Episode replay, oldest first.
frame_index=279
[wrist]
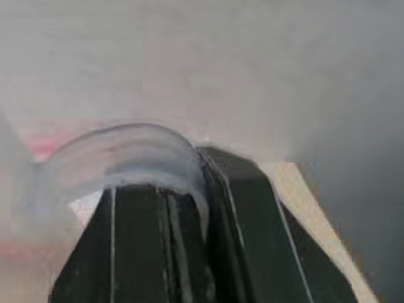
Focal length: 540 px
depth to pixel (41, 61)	562 millimeters.
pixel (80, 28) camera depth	561 millimeters.
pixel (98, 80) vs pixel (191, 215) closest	Pixel (191, 215).
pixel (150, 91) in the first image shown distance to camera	595 millimeters.
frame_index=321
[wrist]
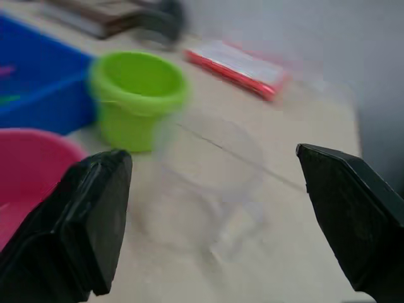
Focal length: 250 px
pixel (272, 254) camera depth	236 millimeters.
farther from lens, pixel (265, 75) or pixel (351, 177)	Pixel (265, 75).
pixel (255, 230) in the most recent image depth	253 millimeters.
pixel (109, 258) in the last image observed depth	68 millimeters.
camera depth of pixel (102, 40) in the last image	524 millimeters.
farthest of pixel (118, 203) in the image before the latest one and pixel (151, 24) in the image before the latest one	Pixel (151, 24) in the image before the latest one.
